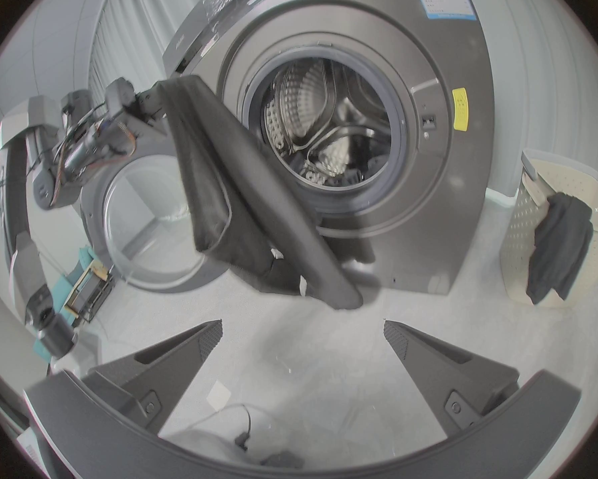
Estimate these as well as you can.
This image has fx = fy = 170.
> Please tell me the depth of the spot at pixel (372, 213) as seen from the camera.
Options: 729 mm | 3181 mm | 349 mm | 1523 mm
349 mm
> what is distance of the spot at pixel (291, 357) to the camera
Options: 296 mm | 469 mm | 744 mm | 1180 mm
469 mm
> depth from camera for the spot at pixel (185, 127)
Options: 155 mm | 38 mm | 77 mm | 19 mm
155 mm
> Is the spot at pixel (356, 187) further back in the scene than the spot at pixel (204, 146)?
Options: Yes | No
Yes
